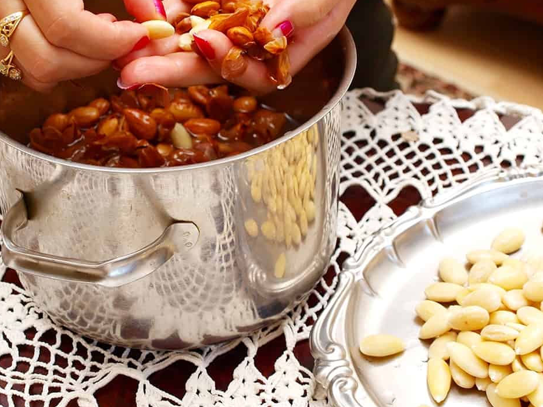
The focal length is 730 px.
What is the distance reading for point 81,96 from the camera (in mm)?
578

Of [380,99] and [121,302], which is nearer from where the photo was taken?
[121,302]

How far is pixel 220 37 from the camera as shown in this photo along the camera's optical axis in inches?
17.9

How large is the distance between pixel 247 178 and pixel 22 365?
0.20 m

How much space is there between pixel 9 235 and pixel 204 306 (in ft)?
0.38

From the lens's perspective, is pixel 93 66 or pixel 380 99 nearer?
pixel 93 66

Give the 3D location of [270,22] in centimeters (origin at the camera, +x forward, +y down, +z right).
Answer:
(46, -11, 0)

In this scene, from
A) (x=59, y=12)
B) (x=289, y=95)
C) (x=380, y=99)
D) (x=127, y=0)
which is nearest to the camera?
(x=59, y=12)

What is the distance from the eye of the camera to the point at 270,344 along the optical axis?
485 millimetres

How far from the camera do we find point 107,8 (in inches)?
21.2

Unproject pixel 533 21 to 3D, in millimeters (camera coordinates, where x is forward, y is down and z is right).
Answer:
(1522, -379, 546)

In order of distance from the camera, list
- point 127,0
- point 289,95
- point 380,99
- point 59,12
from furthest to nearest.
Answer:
1. point 380,99
2. point 289,95
3. point 127,0
4. point 59,12

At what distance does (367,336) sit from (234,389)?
9cm

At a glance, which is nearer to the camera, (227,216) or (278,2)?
(227,216)

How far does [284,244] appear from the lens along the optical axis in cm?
43

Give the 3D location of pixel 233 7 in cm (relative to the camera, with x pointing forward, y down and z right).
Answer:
(49, -13, -3)

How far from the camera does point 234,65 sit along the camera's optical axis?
46cm

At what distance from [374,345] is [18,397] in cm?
22

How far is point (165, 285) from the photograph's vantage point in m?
0.41

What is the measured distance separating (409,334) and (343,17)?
0.70 ft

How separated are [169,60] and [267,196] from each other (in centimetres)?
12

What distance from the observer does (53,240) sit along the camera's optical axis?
1.35 feet

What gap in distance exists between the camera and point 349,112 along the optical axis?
0.65 meters
